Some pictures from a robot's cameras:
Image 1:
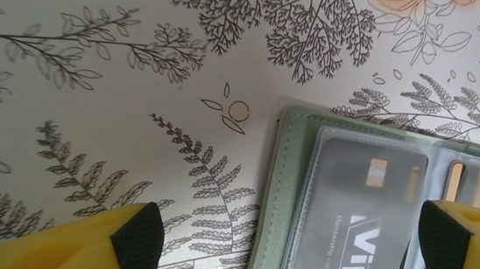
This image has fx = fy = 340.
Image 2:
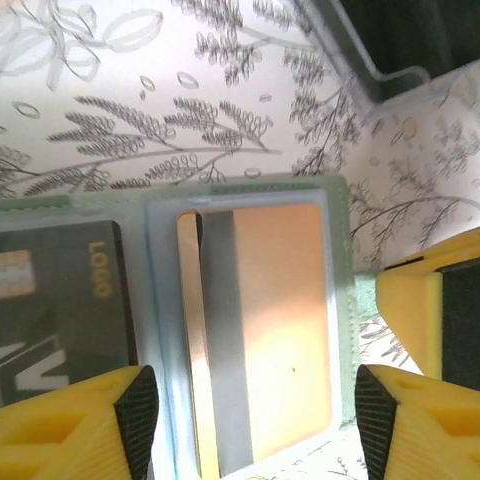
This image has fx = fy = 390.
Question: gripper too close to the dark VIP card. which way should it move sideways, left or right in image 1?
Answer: left

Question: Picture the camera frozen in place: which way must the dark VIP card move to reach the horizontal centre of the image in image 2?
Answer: right

